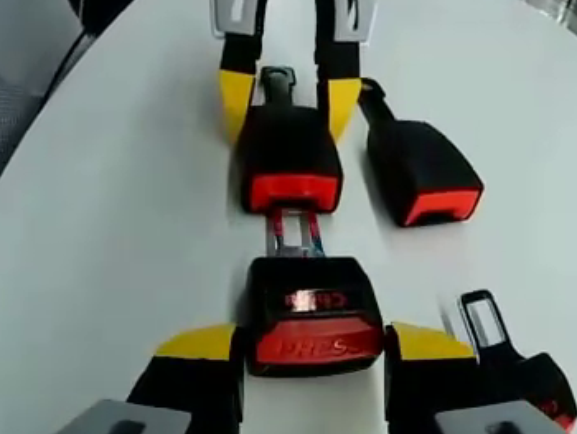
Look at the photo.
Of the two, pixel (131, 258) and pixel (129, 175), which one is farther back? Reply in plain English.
I think pixel (129, 175).
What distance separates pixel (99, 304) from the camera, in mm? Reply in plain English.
Somewhere near 143 mm.
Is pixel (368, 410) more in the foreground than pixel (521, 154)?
yes
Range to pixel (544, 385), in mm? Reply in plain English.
The depth is 101 mm.
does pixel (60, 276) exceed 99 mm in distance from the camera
yes
